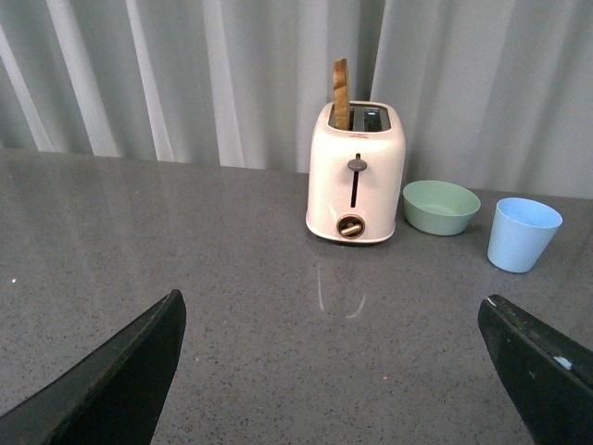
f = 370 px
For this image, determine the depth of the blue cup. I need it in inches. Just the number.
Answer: 18.3
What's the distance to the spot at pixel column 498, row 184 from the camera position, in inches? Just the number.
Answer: 28.5
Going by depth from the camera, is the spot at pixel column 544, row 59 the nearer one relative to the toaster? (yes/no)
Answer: No.
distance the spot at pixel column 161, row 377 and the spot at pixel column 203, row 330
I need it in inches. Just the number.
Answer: 13.3
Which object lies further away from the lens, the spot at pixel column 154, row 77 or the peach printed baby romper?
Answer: Not in view.
